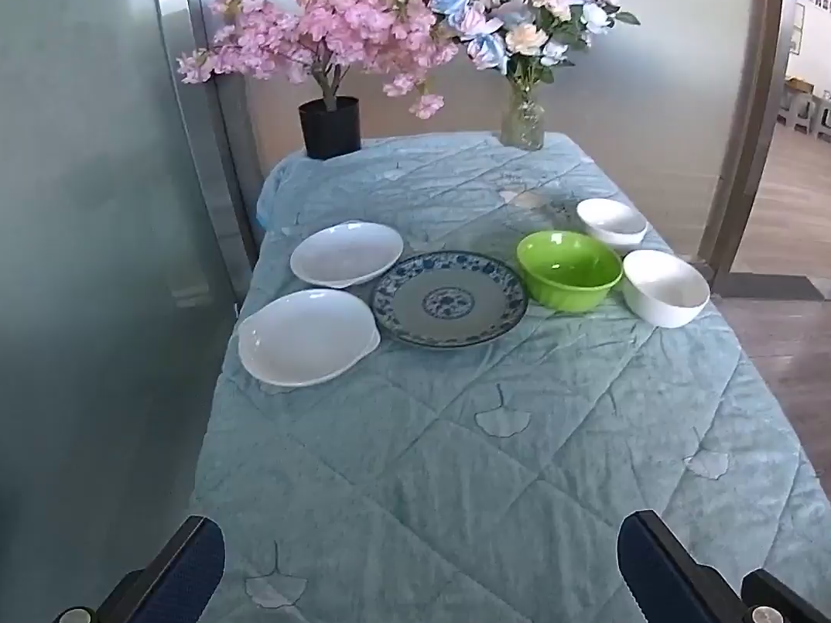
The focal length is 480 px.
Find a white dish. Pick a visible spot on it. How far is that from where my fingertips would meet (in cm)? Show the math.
Where the fingertips would meet: pixel (416, 503), depth: about 13.1 cm
White dish: pixel (303, 338), depth: about 51.9 cm
Ahead = object depth - fingertip depth = 51.9 - 13.1 = 38.8 cm
Right of the fingertips: about -12.6 cm
Down from the fingertips: about -8.0 cm
Distance = sqrt(ahead^2 + right^2 + down^2) = sqrt(38.8^2 + (-12.6)^2 + (-8.0)^2) = 41.6 cm
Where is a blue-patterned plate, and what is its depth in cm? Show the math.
Position in the image: (437, 299)
Edge pixels: (372, 299), (528, 299)
Size in pixels = 528 - 372 = 156 px
Actual size: about 18.1 cm
Distance = focal length * actual size / size in pixels = 480 * 18.1 / 156 = 55.7 cm
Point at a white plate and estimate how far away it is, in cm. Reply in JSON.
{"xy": [347, 254], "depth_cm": 62.9}
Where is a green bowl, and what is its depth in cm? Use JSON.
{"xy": [570, 272], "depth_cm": 56.1}
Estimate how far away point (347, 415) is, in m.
0.445
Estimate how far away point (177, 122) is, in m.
0.779
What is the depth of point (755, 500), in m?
0.345
